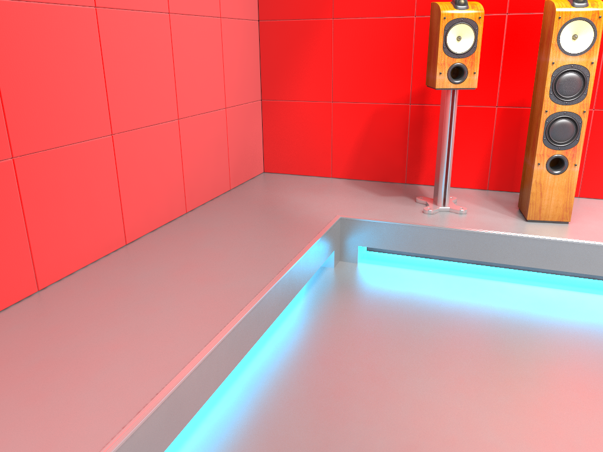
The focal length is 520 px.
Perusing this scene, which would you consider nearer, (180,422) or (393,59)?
(180,422)

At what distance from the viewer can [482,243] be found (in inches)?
98.7

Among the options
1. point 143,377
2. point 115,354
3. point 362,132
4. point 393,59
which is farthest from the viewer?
point 362,132

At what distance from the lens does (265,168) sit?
145 inches

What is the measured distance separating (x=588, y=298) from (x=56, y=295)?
2.25 m

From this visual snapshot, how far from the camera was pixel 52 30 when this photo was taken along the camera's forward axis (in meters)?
1.86

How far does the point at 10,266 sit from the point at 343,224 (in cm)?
154

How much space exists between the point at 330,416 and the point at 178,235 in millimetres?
1219

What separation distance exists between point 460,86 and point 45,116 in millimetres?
1851

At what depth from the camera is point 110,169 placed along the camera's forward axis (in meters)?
2.22

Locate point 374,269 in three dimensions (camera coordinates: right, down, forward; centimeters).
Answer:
(38, 22, 270)

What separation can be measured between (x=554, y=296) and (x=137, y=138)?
6.68 ft

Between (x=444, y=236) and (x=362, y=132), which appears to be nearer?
(x=444, y=236)

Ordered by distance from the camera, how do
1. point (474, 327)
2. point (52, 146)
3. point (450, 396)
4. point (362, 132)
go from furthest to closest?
point (362, 132)
point (474, 327)
point (52, 146)
point (450, 396)

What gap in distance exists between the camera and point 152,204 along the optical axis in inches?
99.2

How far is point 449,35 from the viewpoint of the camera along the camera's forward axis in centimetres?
248

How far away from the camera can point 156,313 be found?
1.76 m

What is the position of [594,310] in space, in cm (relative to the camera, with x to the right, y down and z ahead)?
(127, 37, 227)

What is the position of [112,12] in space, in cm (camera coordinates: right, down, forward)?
(-77, -87, 213)

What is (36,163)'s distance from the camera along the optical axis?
1860 mm

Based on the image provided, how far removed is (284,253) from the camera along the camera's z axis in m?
2.26

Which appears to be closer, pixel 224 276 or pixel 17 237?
pixel 17 237

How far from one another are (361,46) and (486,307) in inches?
69.4
